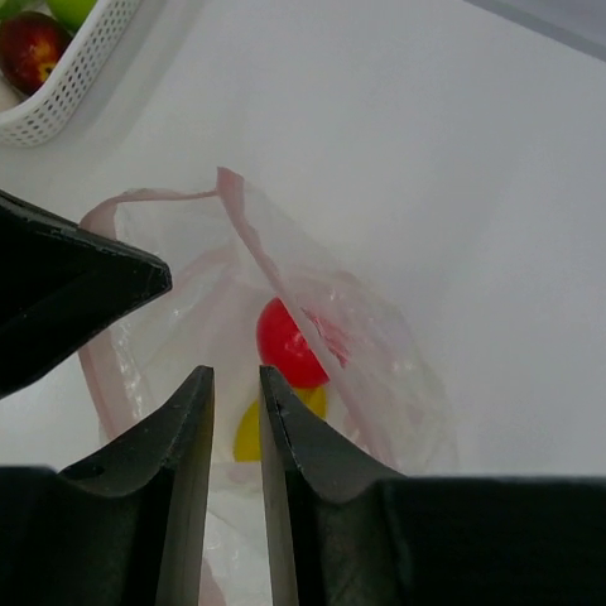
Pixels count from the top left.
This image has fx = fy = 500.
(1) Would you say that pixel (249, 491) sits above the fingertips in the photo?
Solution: No.
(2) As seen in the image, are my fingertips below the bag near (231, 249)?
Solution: Yes.
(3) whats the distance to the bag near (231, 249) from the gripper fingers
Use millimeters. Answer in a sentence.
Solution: The bag near (231, 249) is located 347 mm from the end effector's fingertips.
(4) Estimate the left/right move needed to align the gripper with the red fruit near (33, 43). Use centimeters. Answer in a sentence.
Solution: The left/right gap between the gripper fingers and the red fruit near (33, 43) measures 19.4 cm to the left.
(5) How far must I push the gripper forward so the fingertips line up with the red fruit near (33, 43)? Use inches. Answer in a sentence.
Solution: In the gripper's forward direction, the gap from the tips to the red fruit near (33, 43) measures 15.7 in.
